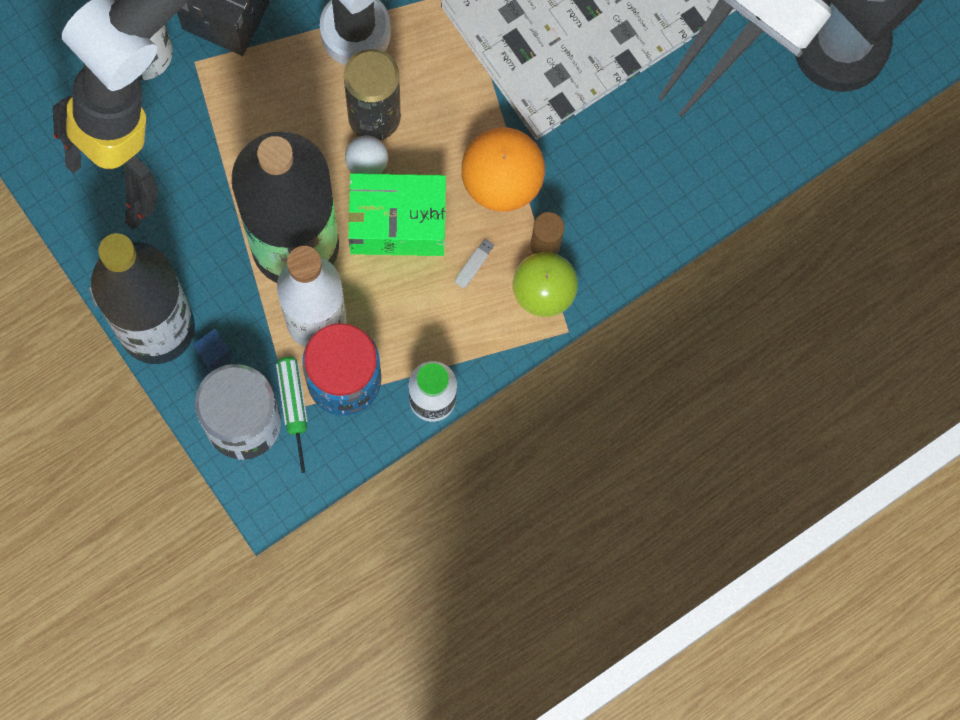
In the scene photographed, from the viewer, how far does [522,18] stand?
2.324 meters

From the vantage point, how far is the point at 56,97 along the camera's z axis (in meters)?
2.314

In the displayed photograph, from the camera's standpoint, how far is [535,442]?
2.890m

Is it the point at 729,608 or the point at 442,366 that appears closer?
the point at 729,608

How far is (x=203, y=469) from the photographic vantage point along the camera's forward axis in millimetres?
2241

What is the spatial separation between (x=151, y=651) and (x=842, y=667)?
852mm

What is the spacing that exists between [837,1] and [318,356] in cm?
59.2

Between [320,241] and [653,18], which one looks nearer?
[320,241]

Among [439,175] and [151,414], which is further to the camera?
[151,414]

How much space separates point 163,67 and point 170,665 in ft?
2.777

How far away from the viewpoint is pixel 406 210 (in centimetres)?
223.2

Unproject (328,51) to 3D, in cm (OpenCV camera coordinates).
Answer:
(-15.2, -31.0, 231.5)

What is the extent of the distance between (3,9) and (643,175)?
66.9 cm

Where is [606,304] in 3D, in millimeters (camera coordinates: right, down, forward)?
(126, -55, 2284)

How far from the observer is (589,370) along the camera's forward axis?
9.547 feet

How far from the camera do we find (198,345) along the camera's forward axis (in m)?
2.239

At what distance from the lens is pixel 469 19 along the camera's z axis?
2323 millimetres
